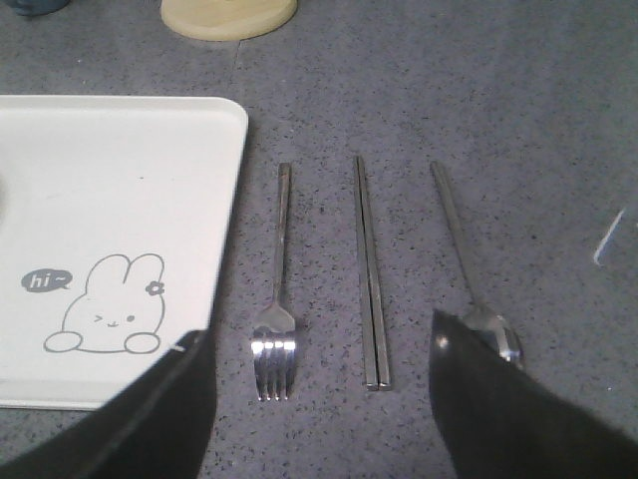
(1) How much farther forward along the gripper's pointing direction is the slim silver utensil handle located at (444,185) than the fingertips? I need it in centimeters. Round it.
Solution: 25 centimeters
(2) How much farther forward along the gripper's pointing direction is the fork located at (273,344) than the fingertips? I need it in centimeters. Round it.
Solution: 14 centimeters
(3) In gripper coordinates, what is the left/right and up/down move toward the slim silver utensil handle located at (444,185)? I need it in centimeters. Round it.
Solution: Right: 9 centimeters, then down: 3 centimeters
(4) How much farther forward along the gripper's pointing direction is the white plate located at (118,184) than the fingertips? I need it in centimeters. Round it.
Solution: 26 centimeters
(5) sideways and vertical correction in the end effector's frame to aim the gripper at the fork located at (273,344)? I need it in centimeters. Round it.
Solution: Left: 3 centimeters, then down: 9 centimeters
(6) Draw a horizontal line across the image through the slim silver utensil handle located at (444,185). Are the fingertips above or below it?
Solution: Below
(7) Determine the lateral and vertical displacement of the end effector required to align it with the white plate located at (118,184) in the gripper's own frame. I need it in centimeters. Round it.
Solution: Left: 15 centimeters, then down: 3 centimeters
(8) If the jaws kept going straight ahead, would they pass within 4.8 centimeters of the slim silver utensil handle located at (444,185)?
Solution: No
